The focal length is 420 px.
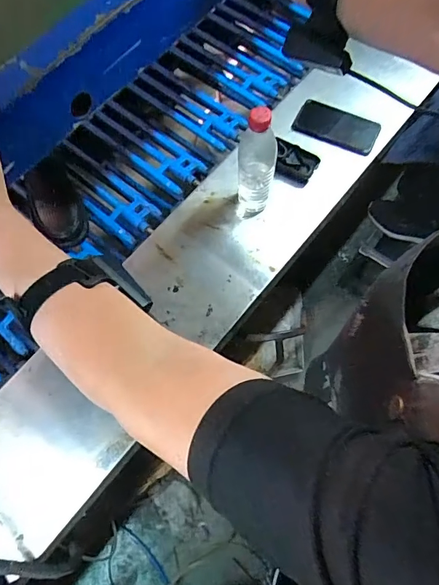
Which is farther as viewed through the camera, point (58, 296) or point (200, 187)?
point (200, 187)

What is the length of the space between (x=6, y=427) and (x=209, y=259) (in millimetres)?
432

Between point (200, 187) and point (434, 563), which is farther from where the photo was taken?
point (200, 187)

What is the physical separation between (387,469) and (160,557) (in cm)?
122.9

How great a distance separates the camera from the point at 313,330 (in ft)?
4.798

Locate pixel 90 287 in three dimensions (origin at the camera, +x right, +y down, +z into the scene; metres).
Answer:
(-0.099, -0.004, 0.322)

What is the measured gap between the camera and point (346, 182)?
2.751 feet

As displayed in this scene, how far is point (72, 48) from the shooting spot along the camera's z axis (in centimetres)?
38.9

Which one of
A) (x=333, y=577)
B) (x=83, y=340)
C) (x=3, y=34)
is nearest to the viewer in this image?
(x=333, y=577)

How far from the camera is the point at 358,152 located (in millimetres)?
827

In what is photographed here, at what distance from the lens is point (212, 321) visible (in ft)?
2.355

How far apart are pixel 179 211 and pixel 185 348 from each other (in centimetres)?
52.9

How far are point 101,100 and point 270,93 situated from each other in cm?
61.7

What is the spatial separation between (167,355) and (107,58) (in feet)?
1.063

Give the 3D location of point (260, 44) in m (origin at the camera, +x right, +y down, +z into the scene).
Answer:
(0.103, -0.625, 1.058)

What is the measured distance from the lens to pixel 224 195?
0.815 meters

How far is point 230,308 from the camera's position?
725mm

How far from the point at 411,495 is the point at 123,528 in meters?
1.278

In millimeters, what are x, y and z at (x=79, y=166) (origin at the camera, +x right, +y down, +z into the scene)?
(-295, -265, 882)

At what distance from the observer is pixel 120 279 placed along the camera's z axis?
37.4 centimetres

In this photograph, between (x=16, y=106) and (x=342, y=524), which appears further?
(x=16, y=106)

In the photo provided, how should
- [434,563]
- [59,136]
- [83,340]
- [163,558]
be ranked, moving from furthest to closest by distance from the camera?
1. [163,558]
2. [59,136]
3. [83,340]
4. [434,563]

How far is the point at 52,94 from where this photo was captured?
39.9cm
